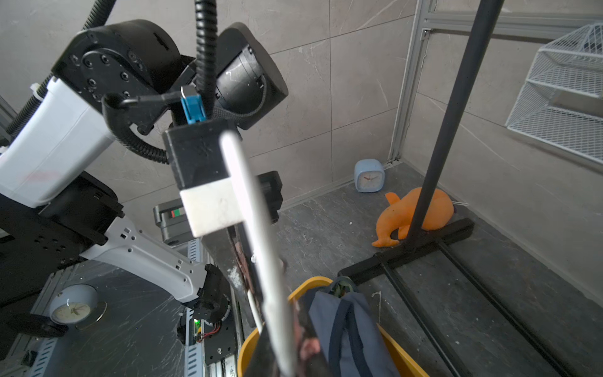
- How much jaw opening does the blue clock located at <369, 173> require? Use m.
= 0.094
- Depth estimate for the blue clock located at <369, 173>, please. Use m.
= 0.679
